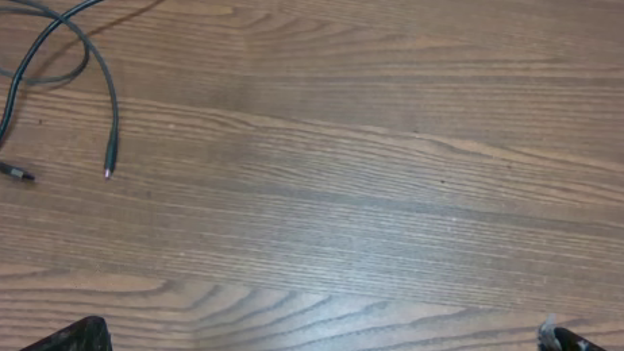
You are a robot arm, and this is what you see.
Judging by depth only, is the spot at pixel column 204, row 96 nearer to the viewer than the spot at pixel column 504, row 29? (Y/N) Y
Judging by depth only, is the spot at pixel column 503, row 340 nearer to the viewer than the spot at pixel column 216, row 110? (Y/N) Y
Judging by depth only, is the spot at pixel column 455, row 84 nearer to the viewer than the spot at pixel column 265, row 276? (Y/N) N
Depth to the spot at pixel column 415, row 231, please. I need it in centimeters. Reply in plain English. From the viewpoint of this photo, the spot at pixel column 415, row 231 is 39.3 centimeters away.
